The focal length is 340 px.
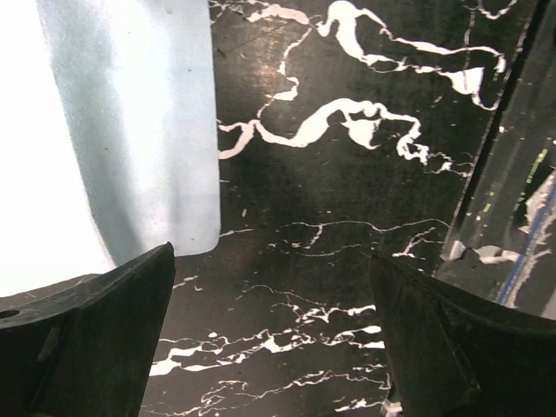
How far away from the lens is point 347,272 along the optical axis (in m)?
0.207

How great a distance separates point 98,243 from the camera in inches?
6.26

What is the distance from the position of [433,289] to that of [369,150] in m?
0.098

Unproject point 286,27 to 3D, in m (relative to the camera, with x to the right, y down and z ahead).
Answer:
(0.006, -0.077, 0.142)

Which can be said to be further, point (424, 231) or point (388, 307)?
point (424, 231)

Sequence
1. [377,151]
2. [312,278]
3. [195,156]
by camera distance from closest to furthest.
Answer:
1. [195,156]
2. [377,151]
3. [312,278]

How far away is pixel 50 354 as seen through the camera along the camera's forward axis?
6.8 cm

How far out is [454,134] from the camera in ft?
0.611

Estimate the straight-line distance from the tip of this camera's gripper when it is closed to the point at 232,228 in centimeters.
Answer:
3.2

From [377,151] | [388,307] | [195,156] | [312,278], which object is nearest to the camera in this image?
[388,307]

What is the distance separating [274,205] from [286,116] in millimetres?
45

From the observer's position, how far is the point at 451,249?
0.227 m

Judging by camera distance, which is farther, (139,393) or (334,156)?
(334,156)

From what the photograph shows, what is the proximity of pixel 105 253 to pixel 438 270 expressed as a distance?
8.09 inches

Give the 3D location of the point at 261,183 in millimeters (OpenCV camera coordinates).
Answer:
(-5, -13, 168)

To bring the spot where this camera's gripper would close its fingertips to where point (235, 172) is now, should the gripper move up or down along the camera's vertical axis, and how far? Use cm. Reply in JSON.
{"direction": "up", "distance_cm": 3.7}

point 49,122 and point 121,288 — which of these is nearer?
point 121,288

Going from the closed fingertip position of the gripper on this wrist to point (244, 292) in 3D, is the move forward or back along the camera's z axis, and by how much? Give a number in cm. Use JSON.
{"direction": "forward", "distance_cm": 4.4}

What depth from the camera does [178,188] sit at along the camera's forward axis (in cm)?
15.8

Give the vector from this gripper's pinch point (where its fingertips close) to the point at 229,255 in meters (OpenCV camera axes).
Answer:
(-0.020, 0.005, 0.031)

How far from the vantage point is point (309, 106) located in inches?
6.24

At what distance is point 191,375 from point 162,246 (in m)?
0.110

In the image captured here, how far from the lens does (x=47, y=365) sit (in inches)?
2.65

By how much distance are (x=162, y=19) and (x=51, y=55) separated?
1.69 inches

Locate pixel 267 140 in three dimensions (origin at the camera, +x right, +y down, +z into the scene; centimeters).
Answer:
(-0.2, -3.3, 16.0)

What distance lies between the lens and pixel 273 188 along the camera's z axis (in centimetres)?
17.1

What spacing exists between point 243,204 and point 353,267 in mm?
82
